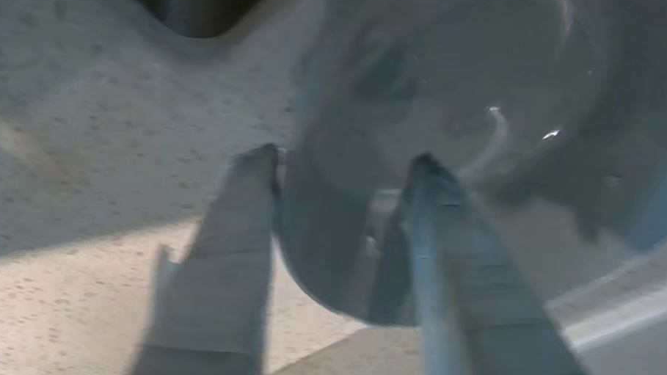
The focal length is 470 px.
Operator: Quick one: depth of the pale deep bowl at (x=487, y=77), in cm? Leave out the unit.
Robot: 16.4
Operator: Give me the range from the camera to the speckled counter at (x=46, y=113). Report lengths in cm. Leave out the unit.
Robot: 14.6
Operator: How far off is pixel (x=101, y=274) from whoever took this picture, in cm? Leave out the unit.
Robot: 20.4
Operator: I need to know if pixel (x=147, y=20) is closer than 20 centimetres to the camera. Write 1 for yes and 0 for no.
Robot: 1
Operator: What's the depth to pixel (x=85, y=174), in cm? Leave out the unit.
Robot: 16.6
Operator: What's nearer the camera in this picture, pixel (x=139, y=8) or pixel (x=634, y=124)?
Robot: pixel (x=139, y=8)
